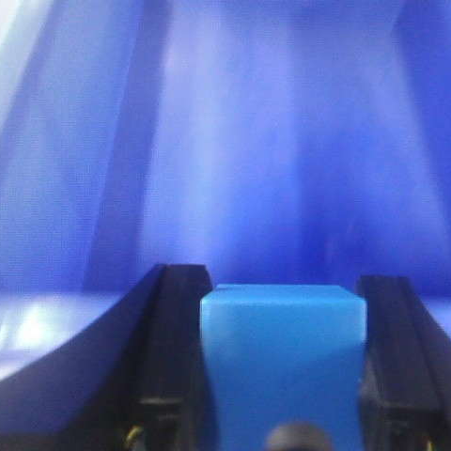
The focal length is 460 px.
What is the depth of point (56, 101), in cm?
28.2
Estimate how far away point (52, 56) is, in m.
0.27
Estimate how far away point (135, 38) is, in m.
0.50
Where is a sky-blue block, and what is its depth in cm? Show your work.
Pixel: (284, 345)
Endpoints: (283, 286), (283, 422)
Span in the image = 422 − 286 = 136 px
Actual span ≈ 2.7 cm
Depth = focal length × actual span / span in the image = 460 × 2.7 / 136 = 9.1 cm
